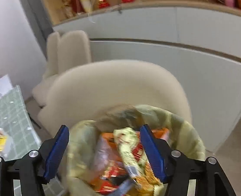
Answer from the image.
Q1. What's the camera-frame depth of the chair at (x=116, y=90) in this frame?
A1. 0.29 m

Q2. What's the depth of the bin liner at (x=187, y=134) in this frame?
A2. 0.20 m

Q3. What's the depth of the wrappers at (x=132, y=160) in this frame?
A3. 0.19 m

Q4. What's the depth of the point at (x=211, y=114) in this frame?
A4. 0.66 m

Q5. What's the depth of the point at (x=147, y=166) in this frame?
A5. 0.18 m

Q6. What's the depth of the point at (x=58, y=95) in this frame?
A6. 0.31 m

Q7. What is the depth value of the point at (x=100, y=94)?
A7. 0.30 m

